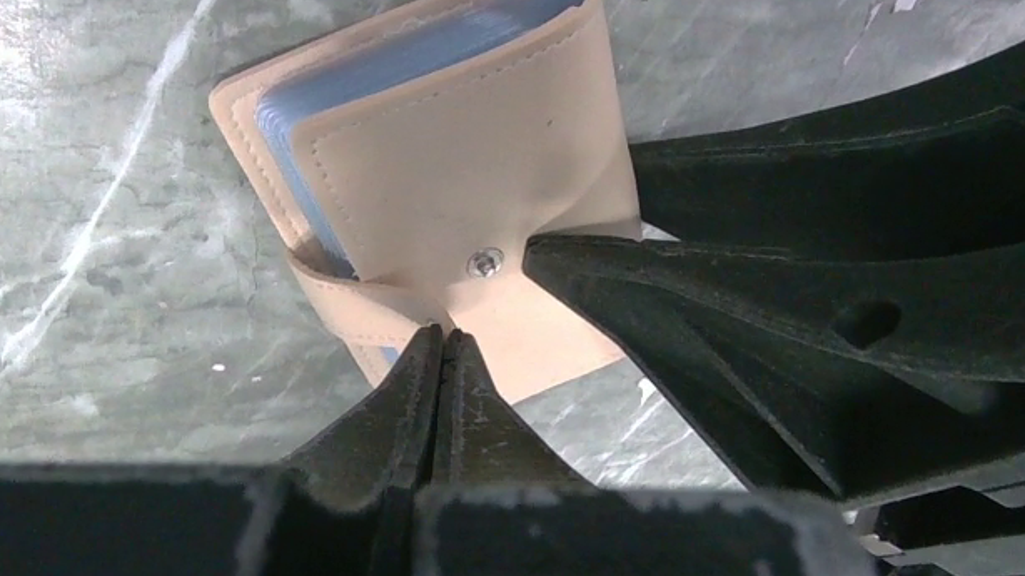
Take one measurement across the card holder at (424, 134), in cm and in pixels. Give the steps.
Physical size: about 7.9 cm
Edges: (293, 268), (624, 138)
Apparent size = sqrt((624 - 293)^2 + (268 - 138)^2) = 356 px
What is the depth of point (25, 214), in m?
0.151
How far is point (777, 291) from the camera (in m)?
0.118
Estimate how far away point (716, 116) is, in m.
0.195
